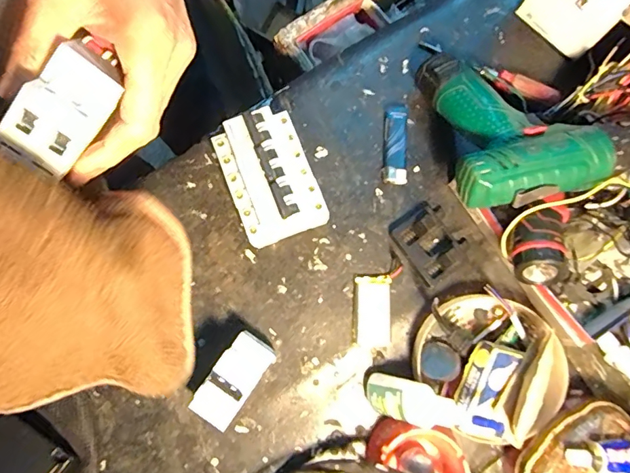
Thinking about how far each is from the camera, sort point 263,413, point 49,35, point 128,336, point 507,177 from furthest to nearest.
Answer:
point 263,413, point 507,177, point 128,336, point 49,35

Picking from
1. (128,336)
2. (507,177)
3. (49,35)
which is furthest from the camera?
(507,177)

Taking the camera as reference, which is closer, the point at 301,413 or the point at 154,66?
the point at 154,66

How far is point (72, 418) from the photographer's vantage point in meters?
0.44

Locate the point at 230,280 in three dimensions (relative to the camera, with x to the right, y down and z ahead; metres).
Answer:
(-0.083, 0.043, 0.465)

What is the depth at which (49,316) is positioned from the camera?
0.835ft

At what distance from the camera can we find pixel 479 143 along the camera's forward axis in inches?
16.34

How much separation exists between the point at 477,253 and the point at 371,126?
17.1cm

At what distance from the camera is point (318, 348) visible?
0.46m

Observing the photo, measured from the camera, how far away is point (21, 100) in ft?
0.79

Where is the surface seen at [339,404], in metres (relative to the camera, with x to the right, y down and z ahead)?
(0.024, 0.162, 0.449)

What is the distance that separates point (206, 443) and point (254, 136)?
28.9cm

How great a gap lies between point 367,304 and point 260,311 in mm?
106

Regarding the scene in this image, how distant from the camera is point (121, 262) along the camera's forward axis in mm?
246

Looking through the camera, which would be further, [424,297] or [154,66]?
[424,297]

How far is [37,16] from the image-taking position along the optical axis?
24.4 centimetres

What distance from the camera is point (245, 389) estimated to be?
1.277 ft

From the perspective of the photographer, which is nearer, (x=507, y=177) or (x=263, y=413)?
(x=507, y=177)

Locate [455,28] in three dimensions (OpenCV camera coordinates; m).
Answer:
(0.159, -0.234, 0.522)

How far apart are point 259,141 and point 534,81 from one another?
29.0cm

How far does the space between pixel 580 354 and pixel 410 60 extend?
0.36 metres

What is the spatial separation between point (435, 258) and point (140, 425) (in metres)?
0.32

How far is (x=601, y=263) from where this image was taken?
45.2 centimetres
